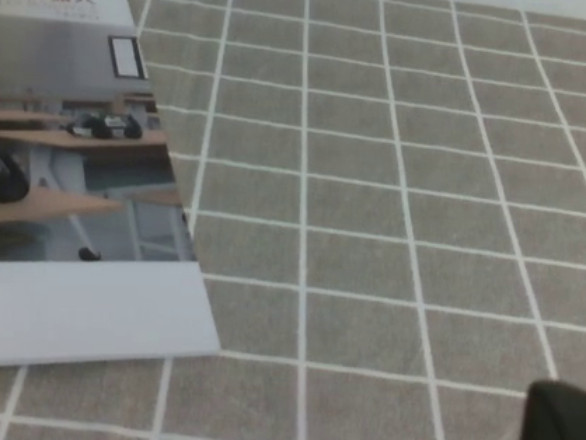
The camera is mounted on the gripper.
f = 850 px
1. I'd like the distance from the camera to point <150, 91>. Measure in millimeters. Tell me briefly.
The depth of point <150, 91> is 424 mm.
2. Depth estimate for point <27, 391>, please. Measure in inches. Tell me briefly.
The distance from the camera to point <27, 391> is 10.9 in.
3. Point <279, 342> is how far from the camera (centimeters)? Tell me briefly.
The distance from the camera to point <279, 342> is 31.6 cm.
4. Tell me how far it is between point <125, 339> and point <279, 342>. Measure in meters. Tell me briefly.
distance from point <125, 339> to point <279, 342> is roughly 0.057 m
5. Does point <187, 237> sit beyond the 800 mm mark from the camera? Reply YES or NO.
NO
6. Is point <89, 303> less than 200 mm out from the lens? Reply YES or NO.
NO
